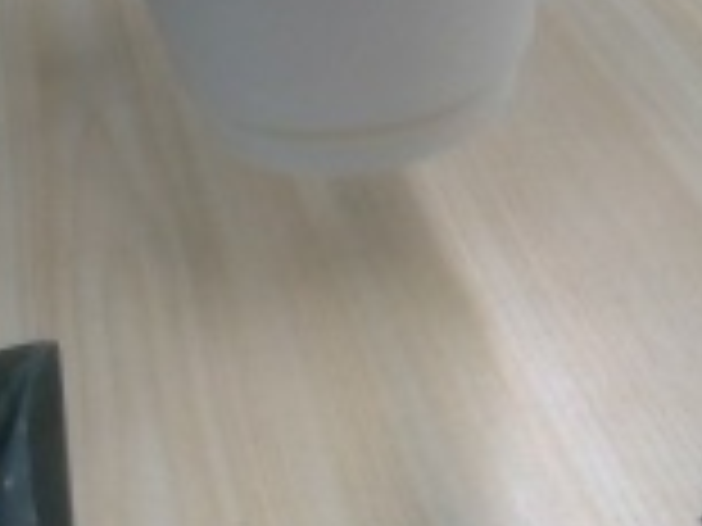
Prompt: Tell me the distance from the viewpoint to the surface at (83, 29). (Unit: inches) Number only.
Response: 11.1

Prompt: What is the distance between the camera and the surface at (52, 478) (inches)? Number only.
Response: 3.6

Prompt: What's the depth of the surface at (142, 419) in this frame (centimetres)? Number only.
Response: 19.4

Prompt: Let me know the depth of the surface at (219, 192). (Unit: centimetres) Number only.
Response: 23.4

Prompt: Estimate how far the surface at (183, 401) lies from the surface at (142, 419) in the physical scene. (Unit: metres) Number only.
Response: 0.009

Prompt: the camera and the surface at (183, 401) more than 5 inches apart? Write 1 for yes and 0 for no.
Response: 1

